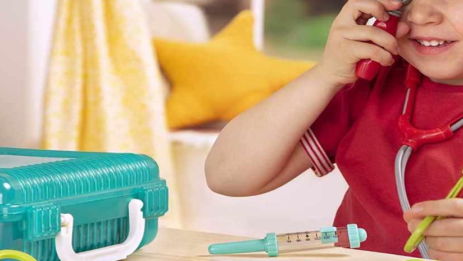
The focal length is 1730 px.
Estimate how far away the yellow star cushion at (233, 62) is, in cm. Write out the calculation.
Edges: (166, 109), (314, 63)
Actual size ≈ 33.0 cm
Apparent size = √((314 − 166)² + (109 − 63)²) = 155 px
Distance = focal length × actual size ÷ apparent size = 1730 × 33.0 ÷ 155 = 368.3 cm
